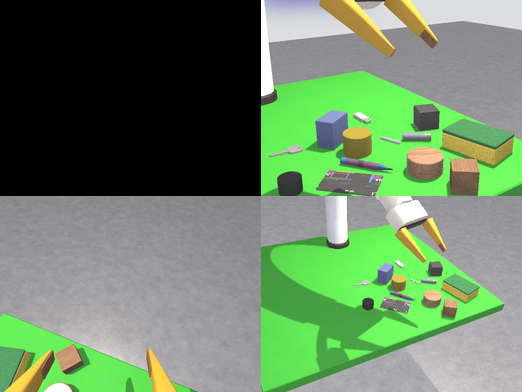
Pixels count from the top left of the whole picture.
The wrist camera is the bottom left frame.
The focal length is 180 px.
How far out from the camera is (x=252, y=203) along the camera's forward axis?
1980 mm

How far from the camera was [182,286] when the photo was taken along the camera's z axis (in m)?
1.265

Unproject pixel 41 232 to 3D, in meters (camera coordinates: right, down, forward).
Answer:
(-0.727, -0.498, 1.439)

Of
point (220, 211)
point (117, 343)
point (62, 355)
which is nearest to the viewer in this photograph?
point (62, 355)

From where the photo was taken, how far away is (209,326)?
111.0 centimetres

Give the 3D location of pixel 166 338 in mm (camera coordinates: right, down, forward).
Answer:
(214, 265, 1045)

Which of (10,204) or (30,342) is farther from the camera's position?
(10,204)

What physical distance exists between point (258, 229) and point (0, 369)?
218.1 centimetres

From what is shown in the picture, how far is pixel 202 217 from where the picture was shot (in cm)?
175.1

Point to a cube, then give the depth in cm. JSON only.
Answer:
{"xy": [69, 359], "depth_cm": 32.1}

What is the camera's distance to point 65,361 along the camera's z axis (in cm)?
31.9

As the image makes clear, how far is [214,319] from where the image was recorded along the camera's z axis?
1.142m

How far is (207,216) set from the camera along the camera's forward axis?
5.803 feet

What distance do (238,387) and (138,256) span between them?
1044 millimetres

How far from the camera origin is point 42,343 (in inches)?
14.45

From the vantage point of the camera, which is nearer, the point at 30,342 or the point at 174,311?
the point at 30,342

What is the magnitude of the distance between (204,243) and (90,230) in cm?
99.7

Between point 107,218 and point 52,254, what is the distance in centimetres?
61.7
